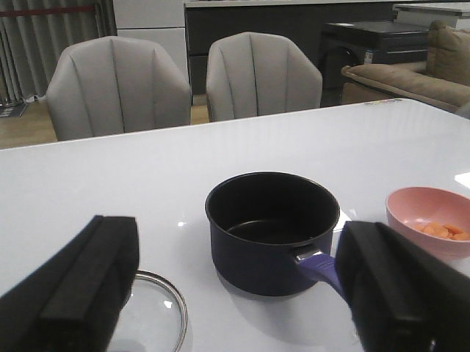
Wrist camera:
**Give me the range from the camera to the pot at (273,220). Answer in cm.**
55.3 centimetres

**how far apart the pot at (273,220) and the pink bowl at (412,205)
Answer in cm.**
21.2 centimetres

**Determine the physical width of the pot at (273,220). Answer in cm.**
14.3 centimetres

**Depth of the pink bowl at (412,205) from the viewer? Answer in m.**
0.552 metres

